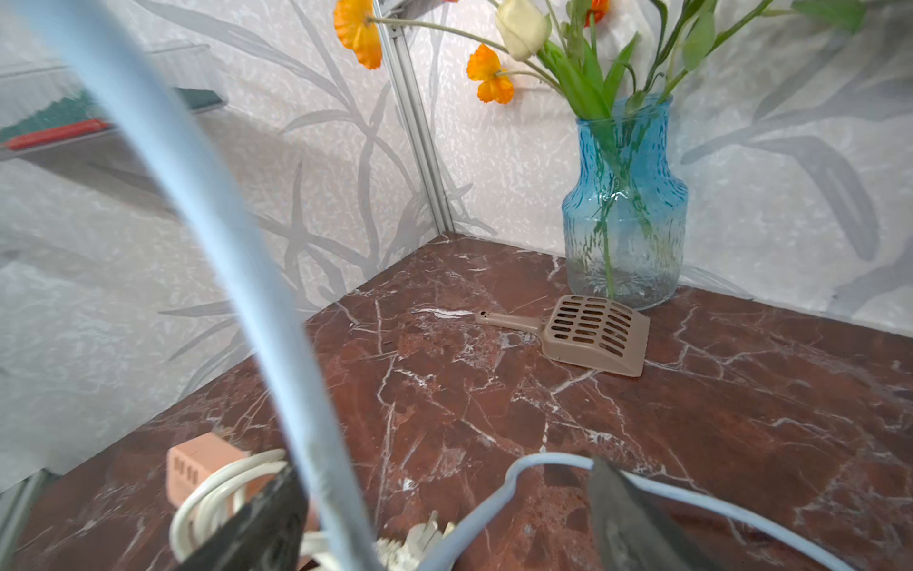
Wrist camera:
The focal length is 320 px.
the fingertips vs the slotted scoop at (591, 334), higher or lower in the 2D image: lower
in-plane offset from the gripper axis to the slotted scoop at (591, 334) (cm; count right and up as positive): +15, -10
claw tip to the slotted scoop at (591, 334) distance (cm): 28
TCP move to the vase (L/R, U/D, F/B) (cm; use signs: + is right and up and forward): +19, +1, +28
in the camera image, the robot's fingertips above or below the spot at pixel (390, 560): above
